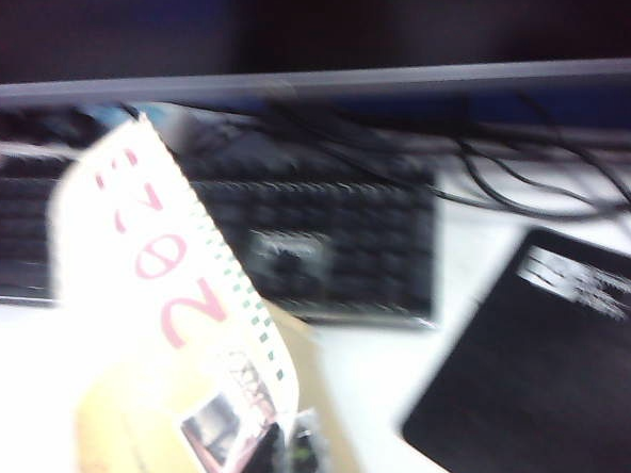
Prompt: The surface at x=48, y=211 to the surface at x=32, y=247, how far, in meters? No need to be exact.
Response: Approx. 0.04 m.

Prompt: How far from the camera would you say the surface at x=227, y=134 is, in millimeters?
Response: Approx. 467 mm.

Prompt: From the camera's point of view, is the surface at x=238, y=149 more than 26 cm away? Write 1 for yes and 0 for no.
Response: 1

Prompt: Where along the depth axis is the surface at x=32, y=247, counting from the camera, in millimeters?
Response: Approx. 387 mm.

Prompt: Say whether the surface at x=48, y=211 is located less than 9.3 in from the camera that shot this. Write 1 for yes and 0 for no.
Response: 0

